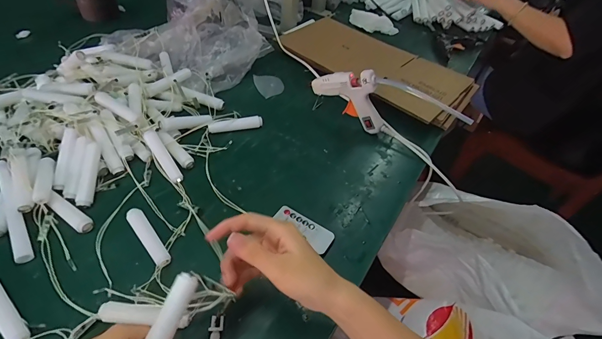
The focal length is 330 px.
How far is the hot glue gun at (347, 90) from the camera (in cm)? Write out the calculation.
Edge pixels: (311, 84), (377, 84)
Physical size ≈ 11.4 cm
Apparent size = 377 - 311 = 66 px
Depth = focal length * physical size / apparent size = 330 * 11.4 / 66 = 57.0 cm
